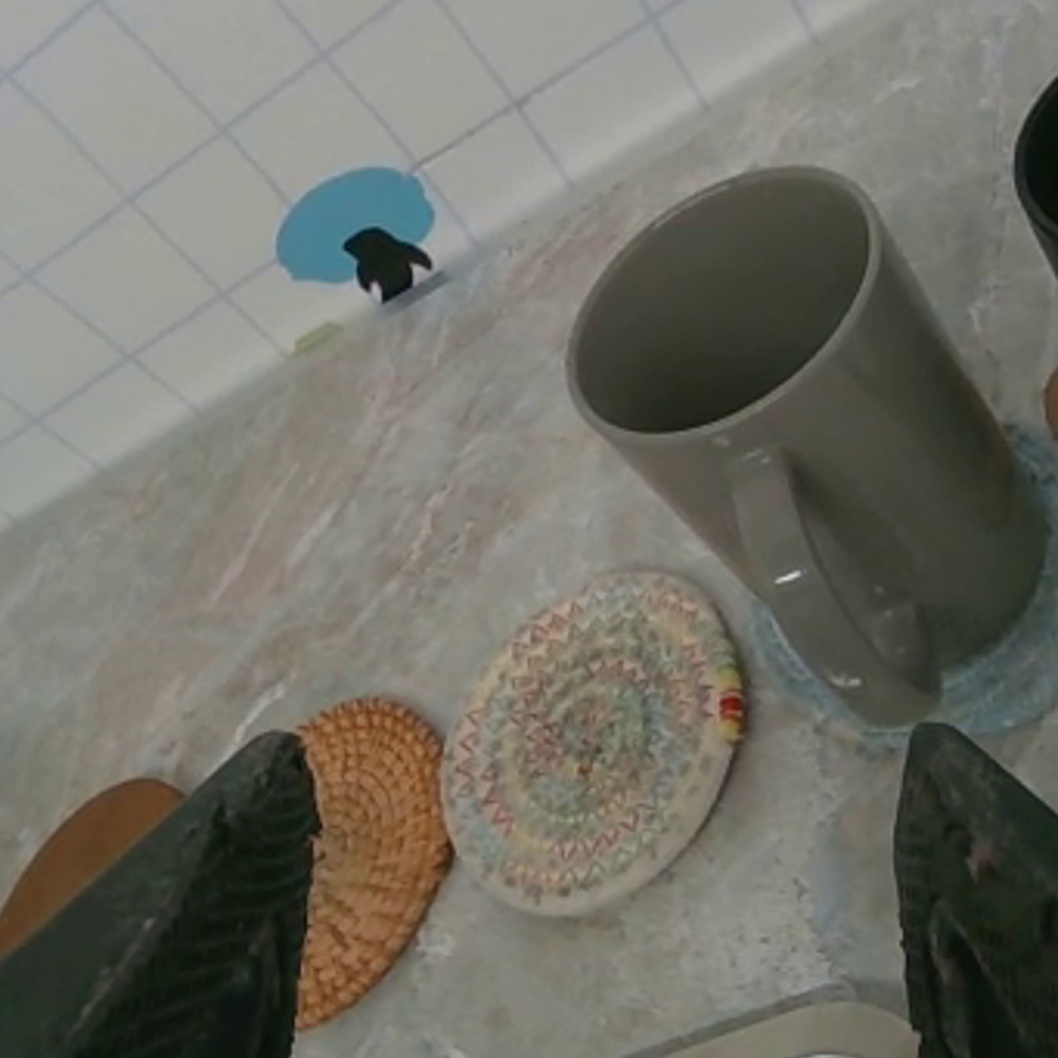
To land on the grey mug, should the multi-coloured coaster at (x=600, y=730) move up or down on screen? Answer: up
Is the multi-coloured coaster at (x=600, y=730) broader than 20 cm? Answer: no
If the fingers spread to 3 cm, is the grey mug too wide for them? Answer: yes
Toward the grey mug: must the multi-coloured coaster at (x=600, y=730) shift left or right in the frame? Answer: right
